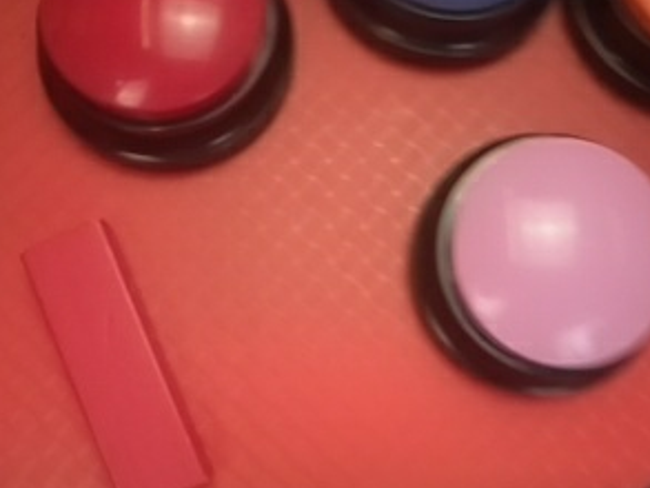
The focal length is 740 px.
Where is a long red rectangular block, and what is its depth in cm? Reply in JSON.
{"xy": [114, 367], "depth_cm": 24.2}
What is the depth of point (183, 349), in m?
0.252
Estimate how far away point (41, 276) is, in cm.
24.6
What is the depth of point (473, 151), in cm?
26.3
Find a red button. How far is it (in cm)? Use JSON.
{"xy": [160, 21], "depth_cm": 22.9}
